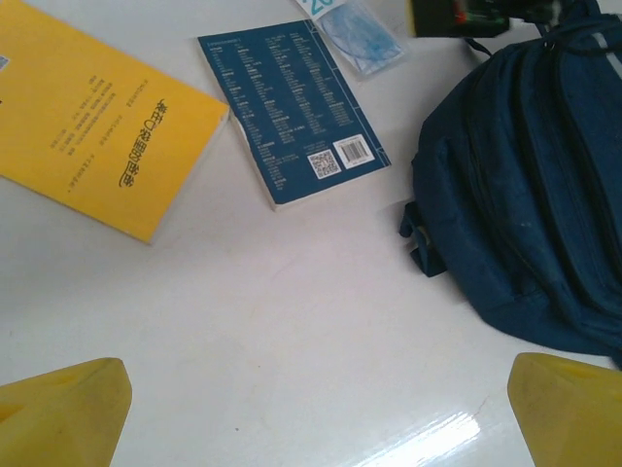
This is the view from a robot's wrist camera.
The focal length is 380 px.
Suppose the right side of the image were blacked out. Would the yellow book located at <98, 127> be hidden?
No.
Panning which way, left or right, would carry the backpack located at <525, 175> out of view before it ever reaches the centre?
Left.
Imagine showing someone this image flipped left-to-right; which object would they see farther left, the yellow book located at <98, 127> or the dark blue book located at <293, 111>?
The dark blue book.
